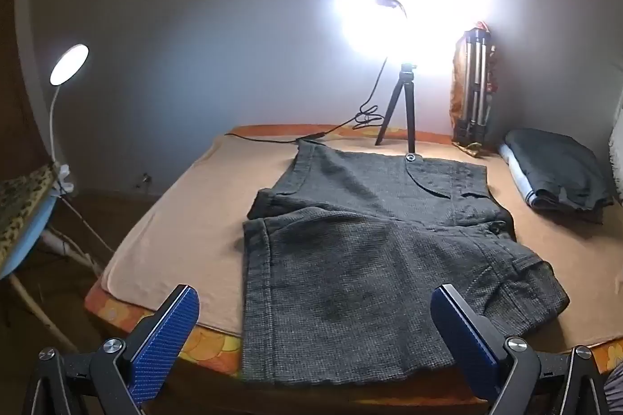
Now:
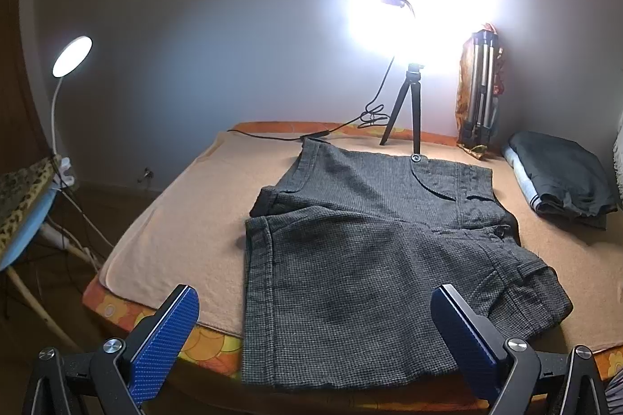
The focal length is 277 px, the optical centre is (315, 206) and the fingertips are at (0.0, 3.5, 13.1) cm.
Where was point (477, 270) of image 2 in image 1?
[472, 267]
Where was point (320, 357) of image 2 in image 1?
[318, 355]
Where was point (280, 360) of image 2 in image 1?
[279, 358]
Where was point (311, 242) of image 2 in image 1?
[309, 242]
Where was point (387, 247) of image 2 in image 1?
[382, 246]
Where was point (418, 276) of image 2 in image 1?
[414, 274]
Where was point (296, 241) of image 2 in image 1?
[293, 242]
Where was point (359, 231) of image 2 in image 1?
[355, 231]
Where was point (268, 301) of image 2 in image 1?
[267, 301]
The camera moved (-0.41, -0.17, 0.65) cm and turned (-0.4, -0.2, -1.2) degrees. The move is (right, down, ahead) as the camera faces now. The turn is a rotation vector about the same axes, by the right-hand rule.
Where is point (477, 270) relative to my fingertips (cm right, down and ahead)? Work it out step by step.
In image 1: (472, 267)
Lens distortion: too large to triangulate
Depth by eye ≈ 27.6 cm
Right of the camera ≈ 18.8 cm
Down from the camera ≈ 7.6 cm
From the fingertips = (right, down, depth) − fingertips = (18.8, 7.6, 27.6) − (0.0, 3.5, 13.1) = (18.8, 4.1, 14.5) cm
If I closed now, would that point be between the fingertips? no
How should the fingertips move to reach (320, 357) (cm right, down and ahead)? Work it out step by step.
In image 1: (318, 355)
Lens distortion: too large to triangulate
Depth by eye ≈ 23.4 cm
Right of the camera ≈ 0.5 cm
Down from the camera ≈ 14.4 cm
From the fingertips = (right, down, depth) − fingertips = (0.5, 14.4, 23.4) − (0.0, 3.5, 13.1) = (0.5, 10.9, 10.3) cm
If I closed now, would that point be between the fingertips? no
